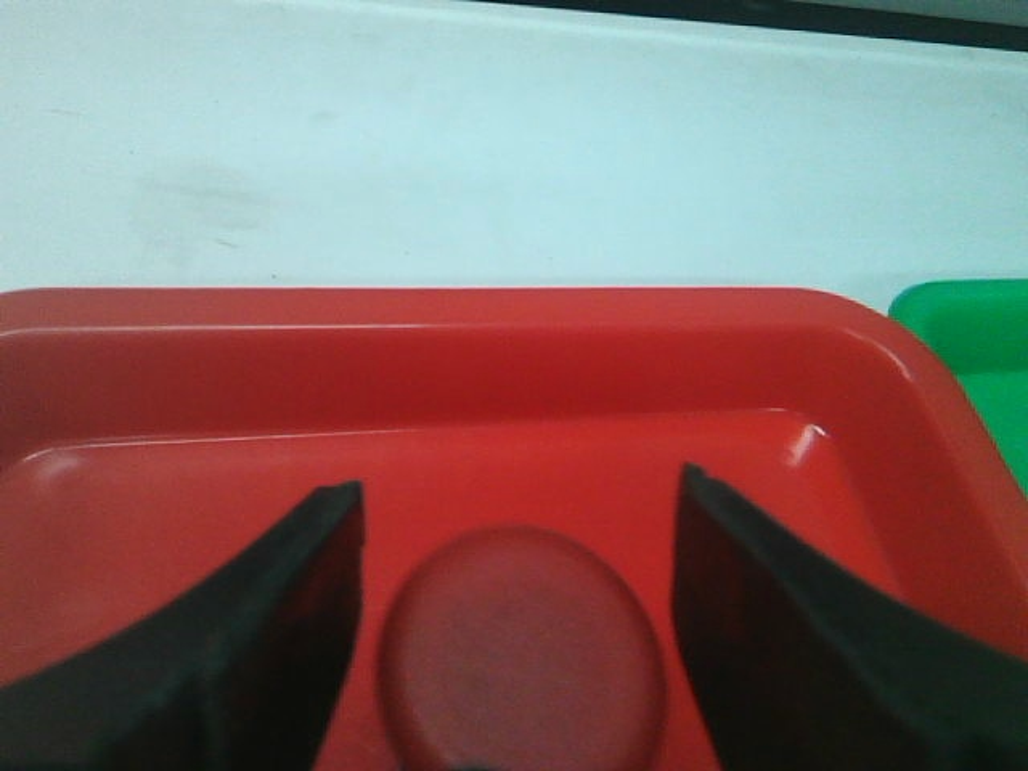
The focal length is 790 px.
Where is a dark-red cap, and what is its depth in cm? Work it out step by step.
Pixel: (524, 667)
Endpoints: (381, 648), (659, 648)
Apparent size = 659 − 381 = 278 px
Real size ≈ 4.0 cm
Distance = focal length × real size / apparent size = 790 × 4.0 / 278 = 11.4 cm
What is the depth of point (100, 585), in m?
0.171
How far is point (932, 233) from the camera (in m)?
0.309
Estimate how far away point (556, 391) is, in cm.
21.1
